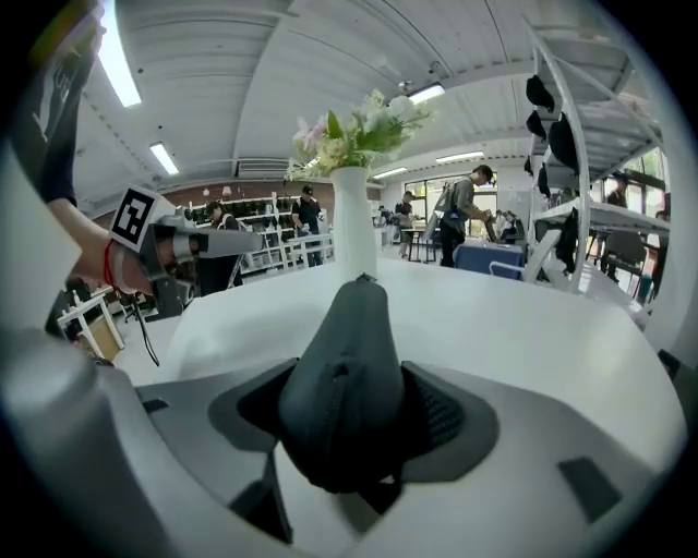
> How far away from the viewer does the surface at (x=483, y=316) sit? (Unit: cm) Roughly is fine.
around 20 cm
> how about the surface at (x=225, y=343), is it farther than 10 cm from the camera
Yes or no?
yes
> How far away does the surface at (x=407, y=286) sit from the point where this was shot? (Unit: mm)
around 325 mm
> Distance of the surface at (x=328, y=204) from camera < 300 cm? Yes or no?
no
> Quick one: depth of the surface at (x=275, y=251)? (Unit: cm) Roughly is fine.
around 416 cm
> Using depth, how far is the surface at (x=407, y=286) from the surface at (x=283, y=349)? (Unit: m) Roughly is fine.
around 0.25 m
